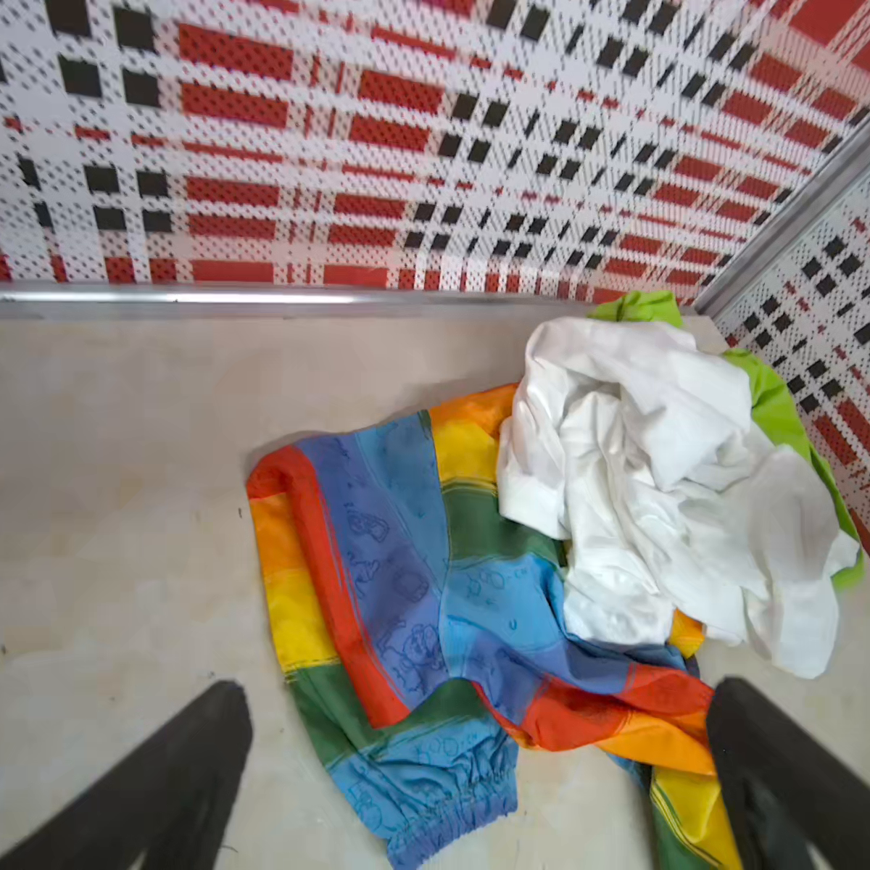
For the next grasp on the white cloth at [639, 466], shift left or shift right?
right

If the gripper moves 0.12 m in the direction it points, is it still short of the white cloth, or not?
yes

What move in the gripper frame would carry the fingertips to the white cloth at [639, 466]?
right: 0.118 m, down: 0.084 m, forward: 0.230 m

